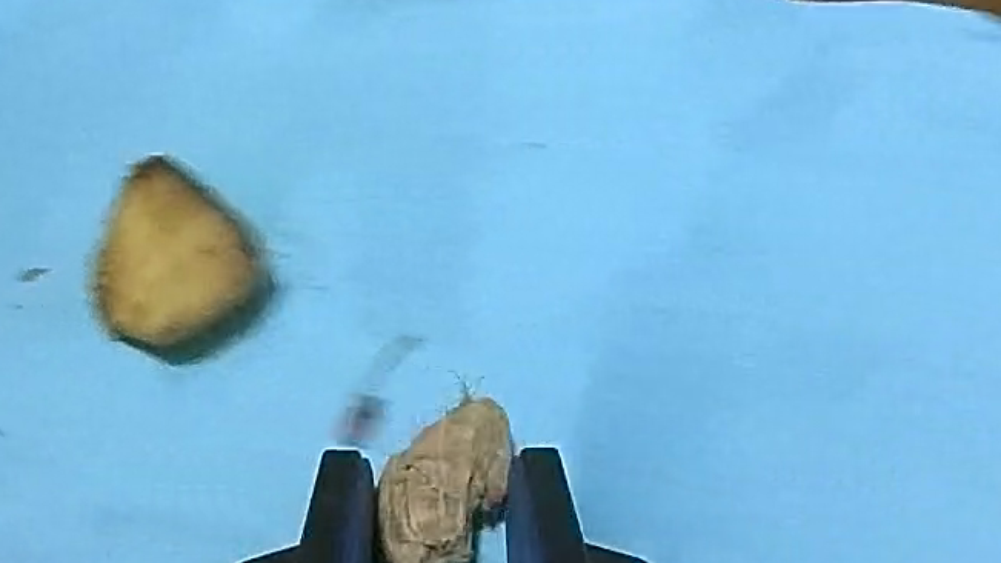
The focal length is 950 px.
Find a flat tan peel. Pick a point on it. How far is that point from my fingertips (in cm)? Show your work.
Where the fingertips would meet: pixel (433, 496), depth ≈ 12.9 cm
Flat tan peel: pixel (179, 273), depth ≈ 15.3 cm
Forward = object depth − fingertip depth = 15.3 − 12.9 = 2.4 cm
Right of the fingertips ≈ -4.2 cm
Down from the fingertips ≈ -3.0 cm
Straight-line distance = √(forward² + right² + down²) = √(2.4² + (-4.2)² + (-3.0)²) = 5.7 cm
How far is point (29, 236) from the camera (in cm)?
16.9
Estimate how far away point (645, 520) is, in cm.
11.3
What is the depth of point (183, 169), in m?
0.168
